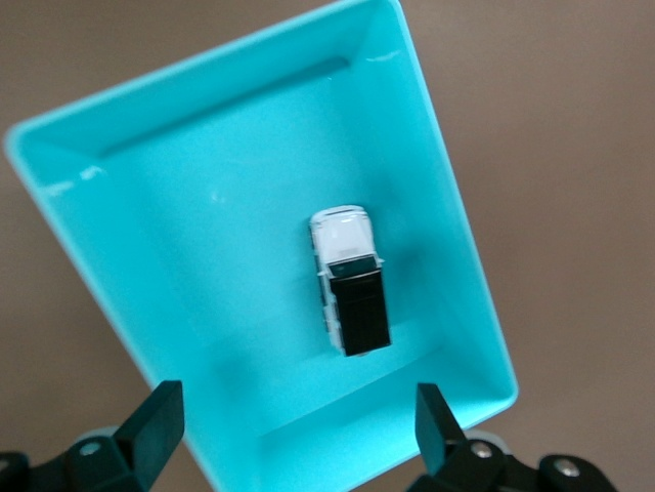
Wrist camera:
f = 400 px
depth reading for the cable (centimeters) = not in view
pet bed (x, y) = not in view
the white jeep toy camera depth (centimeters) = 33.3
